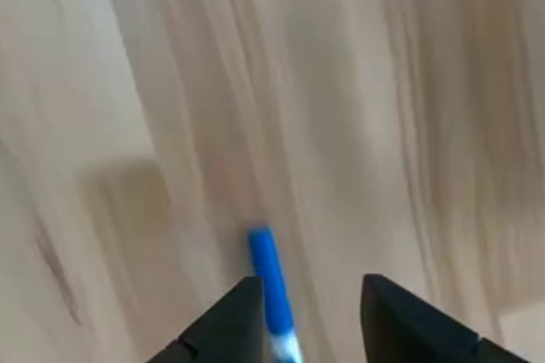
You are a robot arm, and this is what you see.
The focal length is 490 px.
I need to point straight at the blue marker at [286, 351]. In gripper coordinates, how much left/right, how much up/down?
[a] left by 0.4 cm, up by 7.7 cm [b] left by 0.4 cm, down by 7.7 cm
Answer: b
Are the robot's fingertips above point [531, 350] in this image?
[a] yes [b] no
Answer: a
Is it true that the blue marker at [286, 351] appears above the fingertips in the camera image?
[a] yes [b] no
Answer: b
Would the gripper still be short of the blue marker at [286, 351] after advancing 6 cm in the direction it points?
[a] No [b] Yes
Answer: b
